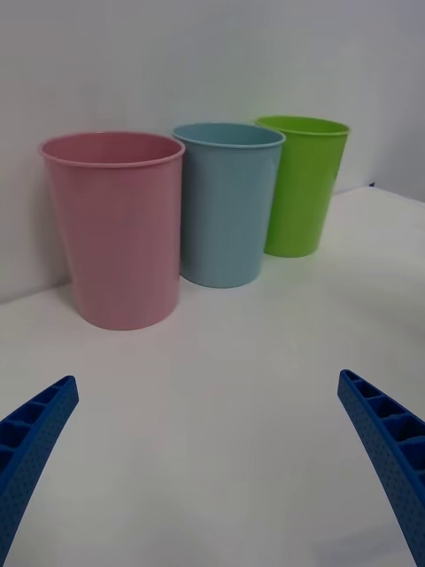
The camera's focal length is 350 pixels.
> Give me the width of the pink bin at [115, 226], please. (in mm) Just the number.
148
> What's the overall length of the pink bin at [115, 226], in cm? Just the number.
26.6
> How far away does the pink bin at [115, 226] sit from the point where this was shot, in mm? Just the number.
386
